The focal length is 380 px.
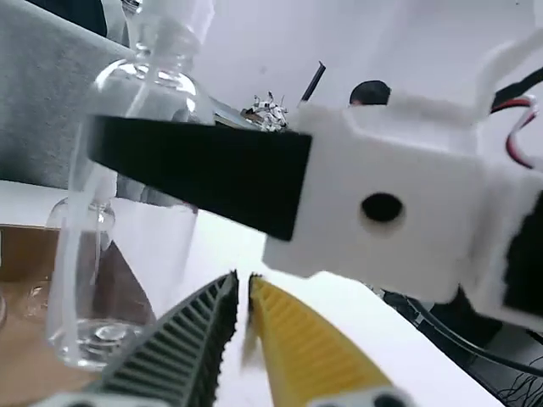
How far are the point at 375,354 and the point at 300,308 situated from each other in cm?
41.0

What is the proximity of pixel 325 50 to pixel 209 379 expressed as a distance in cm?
224.5

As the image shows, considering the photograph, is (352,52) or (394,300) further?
(352,52)

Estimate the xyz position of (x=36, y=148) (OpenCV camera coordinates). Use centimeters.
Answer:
(-25.9, -6.0, 42.0)

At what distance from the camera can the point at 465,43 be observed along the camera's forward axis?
76.92 inches

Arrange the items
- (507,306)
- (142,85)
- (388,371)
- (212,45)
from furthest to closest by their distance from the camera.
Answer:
(212,45), (388,371), (142,85), (507,306)

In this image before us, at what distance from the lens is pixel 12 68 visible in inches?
14.38

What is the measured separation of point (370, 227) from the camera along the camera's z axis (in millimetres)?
90

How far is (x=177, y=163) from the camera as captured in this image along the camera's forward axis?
0.321 feet

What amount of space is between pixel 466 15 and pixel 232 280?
234.0 centimetres

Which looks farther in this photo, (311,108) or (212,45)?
(212,45)

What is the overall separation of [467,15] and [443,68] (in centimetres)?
28.7

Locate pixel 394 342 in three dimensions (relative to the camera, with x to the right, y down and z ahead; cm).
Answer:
(16.5, 18.9, 52.1)

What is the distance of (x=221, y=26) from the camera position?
5.748 feet

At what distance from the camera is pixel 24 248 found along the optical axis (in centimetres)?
29.0

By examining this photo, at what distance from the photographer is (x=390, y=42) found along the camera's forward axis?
2249 millimetres

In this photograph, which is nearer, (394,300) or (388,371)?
(388,371)

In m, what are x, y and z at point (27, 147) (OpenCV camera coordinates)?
(-0.265, -0.062, 0.415)

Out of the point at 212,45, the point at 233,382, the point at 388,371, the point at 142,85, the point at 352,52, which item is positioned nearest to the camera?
the point at 142,85

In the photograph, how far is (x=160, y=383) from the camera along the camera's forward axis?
0.08 m

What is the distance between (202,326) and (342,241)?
0.04 metres

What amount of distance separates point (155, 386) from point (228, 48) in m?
1.91

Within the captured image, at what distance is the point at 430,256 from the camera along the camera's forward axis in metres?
0.09
